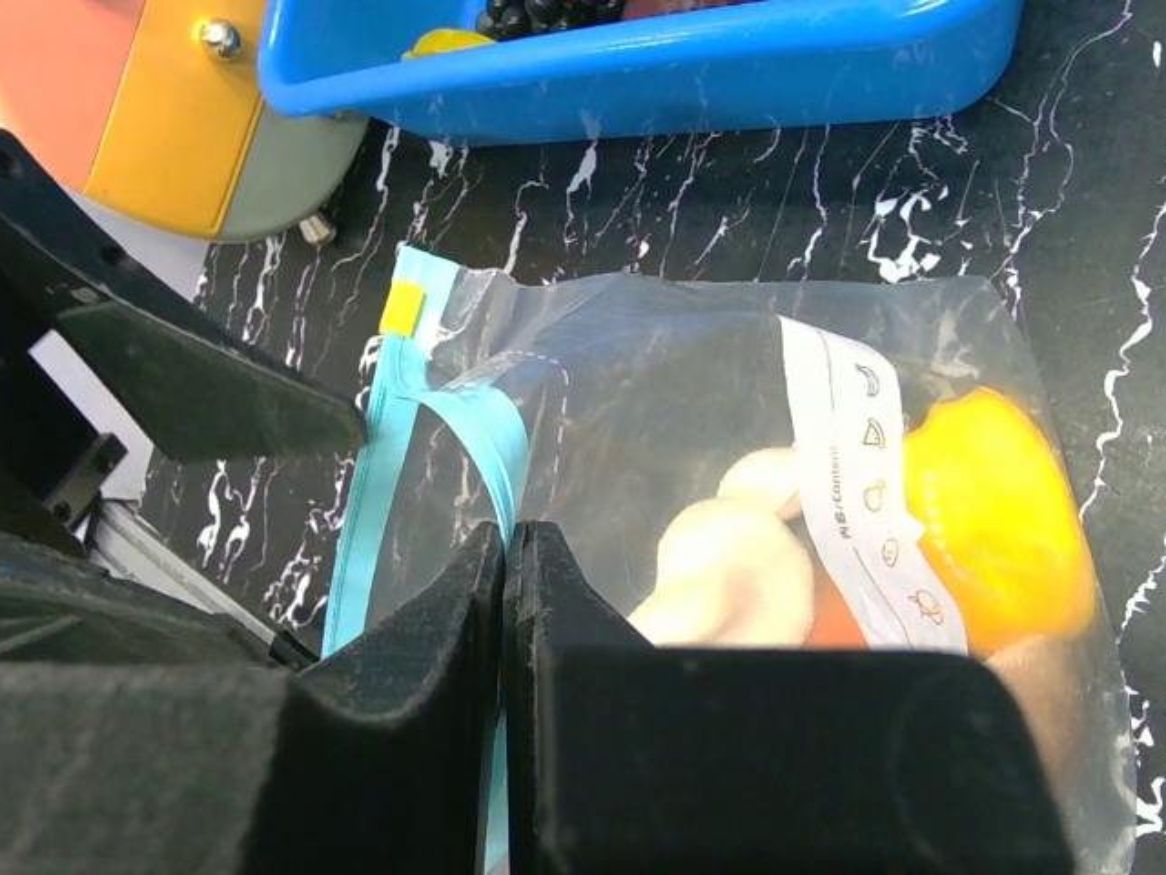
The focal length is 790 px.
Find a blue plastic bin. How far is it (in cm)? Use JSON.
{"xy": [496, 82], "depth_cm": 33.6}
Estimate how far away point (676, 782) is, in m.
0.031
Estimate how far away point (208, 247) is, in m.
0.697
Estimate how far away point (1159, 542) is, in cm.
28.2
